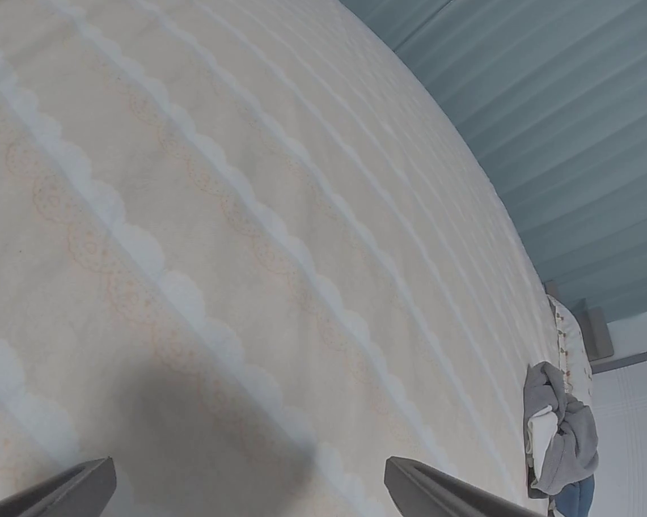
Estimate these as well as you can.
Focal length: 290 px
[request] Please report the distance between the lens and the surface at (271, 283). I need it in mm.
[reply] That's 157 mm.
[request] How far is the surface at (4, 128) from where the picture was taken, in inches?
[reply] It's about 3.4 in away.
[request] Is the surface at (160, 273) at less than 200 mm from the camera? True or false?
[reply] true
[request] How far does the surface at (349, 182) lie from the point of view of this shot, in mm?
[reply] The camera is 263 mm from the surface at (349, 182).
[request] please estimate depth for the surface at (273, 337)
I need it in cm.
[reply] The surface at (273, 337) sits about 14.3 cm away.
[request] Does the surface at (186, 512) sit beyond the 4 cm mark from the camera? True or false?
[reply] true
